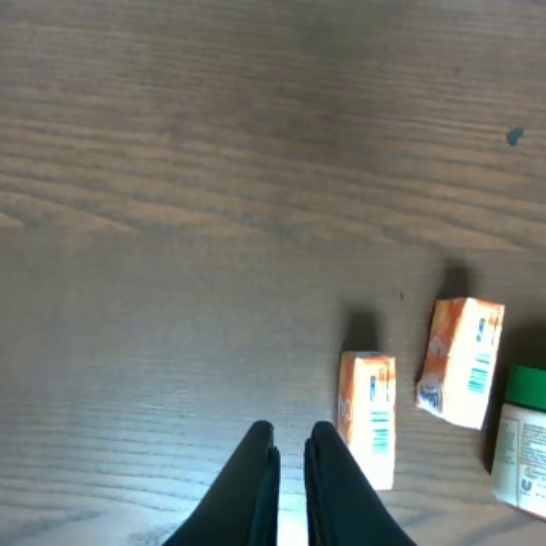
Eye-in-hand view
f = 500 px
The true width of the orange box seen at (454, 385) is 1.7 inches.
